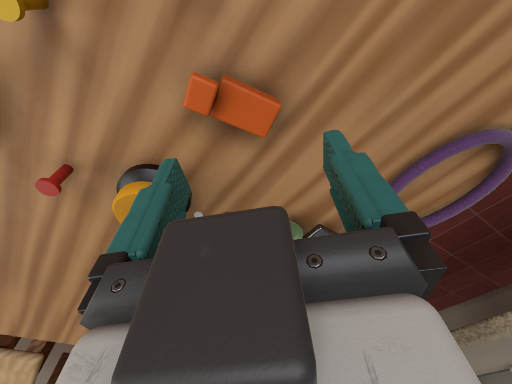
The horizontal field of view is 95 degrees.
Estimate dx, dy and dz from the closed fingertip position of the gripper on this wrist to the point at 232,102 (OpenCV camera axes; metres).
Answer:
(-0.019, -0.063, 0.057)

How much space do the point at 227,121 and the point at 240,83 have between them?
3.6cm

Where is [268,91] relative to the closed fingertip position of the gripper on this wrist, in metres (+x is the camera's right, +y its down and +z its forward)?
(0.015, -0.078, 0.069)

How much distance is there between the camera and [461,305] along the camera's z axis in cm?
234.8

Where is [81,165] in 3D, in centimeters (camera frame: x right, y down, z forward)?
(-20.5, -3.1, 27.5)

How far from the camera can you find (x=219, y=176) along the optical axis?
0.29 metres

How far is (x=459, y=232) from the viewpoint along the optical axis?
1.62m

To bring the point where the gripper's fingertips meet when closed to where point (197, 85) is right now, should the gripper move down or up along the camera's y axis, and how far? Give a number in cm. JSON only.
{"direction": "up", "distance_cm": 6.8}

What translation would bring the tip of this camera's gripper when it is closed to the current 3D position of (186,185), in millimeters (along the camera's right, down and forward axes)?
(-45, 15, 3)

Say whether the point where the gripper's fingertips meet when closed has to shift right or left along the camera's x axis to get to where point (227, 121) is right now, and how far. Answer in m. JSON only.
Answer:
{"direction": "left", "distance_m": 0.025}

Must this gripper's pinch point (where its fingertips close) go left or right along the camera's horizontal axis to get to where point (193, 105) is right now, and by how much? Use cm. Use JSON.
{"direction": "left", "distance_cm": 5.2}

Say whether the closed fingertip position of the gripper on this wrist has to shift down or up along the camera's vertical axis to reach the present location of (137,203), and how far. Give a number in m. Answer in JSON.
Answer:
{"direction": "down", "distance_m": 0.026}

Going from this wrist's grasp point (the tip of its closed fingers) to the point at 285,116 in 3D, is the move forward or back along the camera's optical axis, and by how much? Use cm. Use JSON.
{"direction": "forward", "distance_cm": 8.6}

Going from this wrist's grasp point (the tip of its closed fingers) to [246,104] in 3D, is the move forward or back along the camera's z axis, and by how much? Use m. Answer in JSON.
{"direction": "forward", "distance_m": 0.059}

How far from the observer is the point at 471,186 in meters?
0.31

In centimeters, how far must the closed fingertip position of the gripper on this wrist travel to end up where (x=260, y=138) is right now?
10.9

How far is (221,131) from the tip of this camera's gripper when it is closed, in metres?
0.11

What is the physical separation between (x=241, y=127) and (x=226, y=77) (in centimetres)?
4.6

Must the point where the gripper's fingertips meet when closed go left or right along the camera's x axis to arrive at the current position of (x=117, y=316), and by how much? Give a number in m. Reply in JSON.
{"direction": "left", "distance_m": 0.036}

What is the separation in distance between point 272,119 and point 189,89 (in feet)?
0.26
